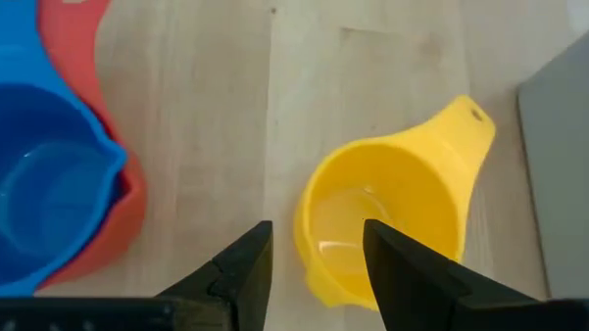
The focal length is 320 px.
gripper-frame up/down to the dark blue measuring cup at pixel column 48, row 160 ... 1.0 cm up
gripper lateral delta to the small yellow measuring cup at pixel column 395, row 179 ... 4.8 cm to the right
range to the red cup at pixel column 68, row 19 from gripper tips ... 13.9 cm
jaw tips to the small yellow measuring cup at pixel column 395, row 179 forward along the gripper's axis ... 6.3 cm
required lateral move for the dark blue measuring cup at pixel column 48, row 160 ... left
